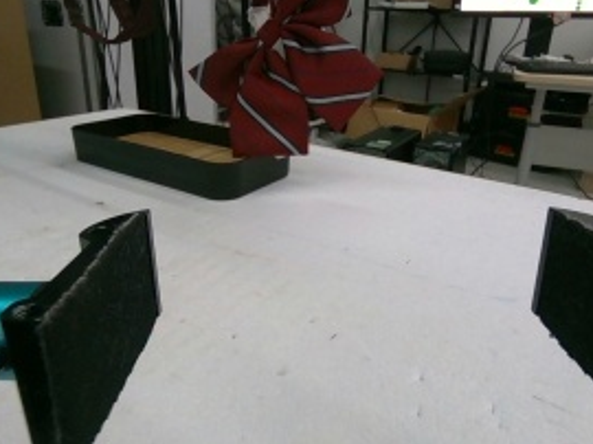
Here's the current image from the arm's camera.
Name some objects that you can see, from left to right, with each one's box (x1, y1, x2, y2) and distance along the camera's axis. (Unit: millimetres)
black tray: [72, 114, 290, 200]; 420 mm
brown cardboard box: [345, 88, 483, 138]; 2489 mm
brown cardboard box: [376, 53, 417, 70]; 3010 mm

